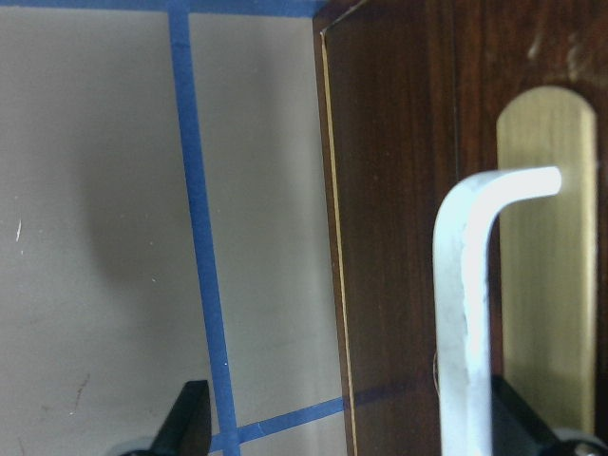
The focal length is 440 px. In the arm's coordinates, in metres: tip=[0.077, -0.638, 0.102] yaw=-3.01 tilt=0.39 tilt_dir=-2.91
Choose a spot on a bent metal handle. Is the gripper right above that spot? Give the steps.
Bent metal handle: at (465, 285)
Going straight down, the gripper lands at: (262, 317)
Offset right in the picture ≈ 0.009 m
Offset up in the picture ≈ 0.046 m
Picture right, in the arm's axes = (cos(yaw), sin(yaw)) = (cos(-3.01), sin(-3.01)) = (-0.991, -0.131)
Picture up, in the arm's axes = (-sin(yaw), cos(yaw)) = (0.131, -0.991)
Move = offset right × picture right + offset up × picture up = 0.009 × (-0.991, -0.131) + 0.046 × (0.131, -0.991) = (-0.003, -0.047) m
Goal = tip + move = (0.077, -0.638) + (-0.003, -0.047) = (0.074, -0.685) m
Distance to move = √((-0.003)² + (-0.047)²) = 0.047 m
Lined up (within 0.02 m)? 0.047 ≥ 0.02, so no
